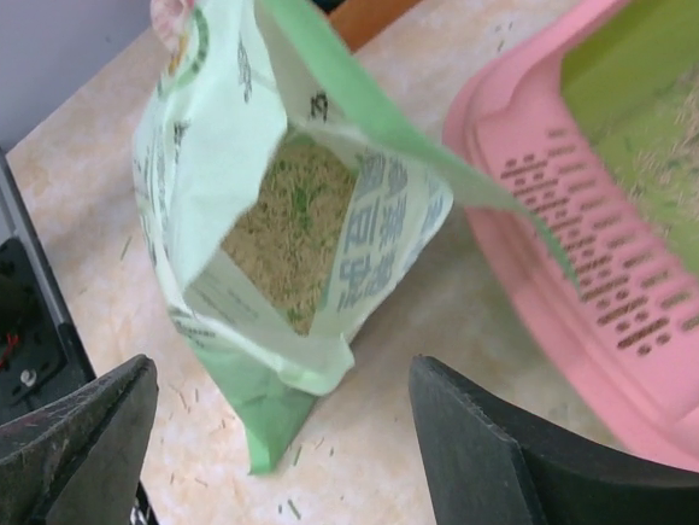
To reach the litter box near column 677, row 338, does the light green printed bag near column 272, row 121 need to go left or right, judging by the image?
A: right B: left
A

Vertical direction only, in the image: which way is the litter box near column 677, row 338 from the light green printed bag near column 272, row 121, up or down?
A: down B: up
A

